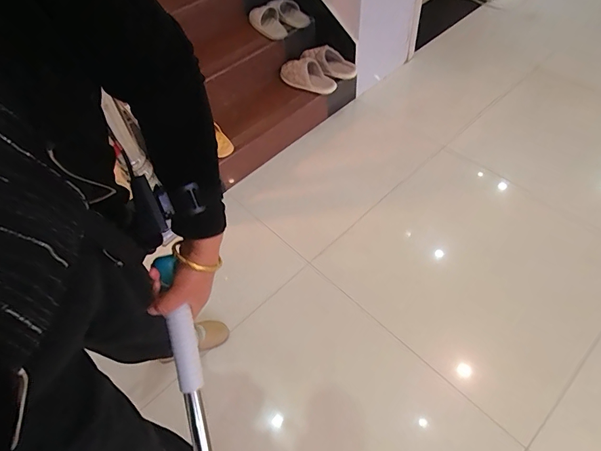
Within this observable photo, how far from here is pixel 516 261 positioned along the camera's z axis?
145.1 cm

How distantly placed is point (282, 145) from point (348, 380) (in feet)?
3.44

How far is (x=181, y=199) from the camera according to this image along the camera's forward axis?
49.2 cm

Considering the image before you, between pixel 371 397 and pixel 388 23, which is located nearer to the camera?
pixel 371 397

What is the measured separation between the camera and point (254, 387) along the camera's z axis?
117.0 centimetres

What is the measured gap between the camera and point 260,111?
181.9 centimetres

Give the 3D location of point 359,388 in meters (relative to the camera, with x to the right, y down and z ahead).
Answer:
(0.176, 0.489, 1.180)

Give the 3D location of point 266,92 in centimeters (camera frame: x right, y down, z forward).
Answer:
(-16.2, -62.5, 185.1)

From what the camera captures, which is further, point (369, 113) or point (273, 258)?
point (369, 113)

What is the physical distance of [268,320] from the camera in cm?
130.9

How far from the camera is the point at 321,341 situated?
4.173 ft

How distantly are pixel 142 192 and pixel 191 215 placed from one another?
0.06m

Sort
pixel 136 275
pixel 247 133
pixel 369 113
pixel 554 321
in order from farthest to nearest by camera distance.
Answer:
pixel 369 113 > pixel 247 133 > pixel 554 321 > pixel 136 275

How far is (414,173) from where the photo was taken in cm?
181.4

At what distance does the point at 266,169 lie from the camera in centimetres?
171.5

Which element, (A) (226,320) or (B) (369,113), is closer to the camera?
(A) (226,320)

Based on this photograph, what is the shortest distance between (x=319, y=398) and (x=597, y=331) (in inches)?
35.42

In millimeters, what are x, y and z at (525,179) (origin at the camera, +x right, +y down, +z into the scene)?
(936, -193, 1640)

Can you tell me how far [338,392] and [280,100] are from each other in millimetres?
1280

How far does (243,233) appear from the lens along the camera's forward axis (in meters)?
1.49

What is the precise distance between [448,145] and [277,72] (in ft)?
2.87

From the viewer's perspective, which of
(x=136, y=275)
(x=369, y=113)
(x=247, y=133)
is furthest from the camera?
(x=369, y=113)

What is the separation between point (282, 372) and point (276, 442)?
7.53 inches
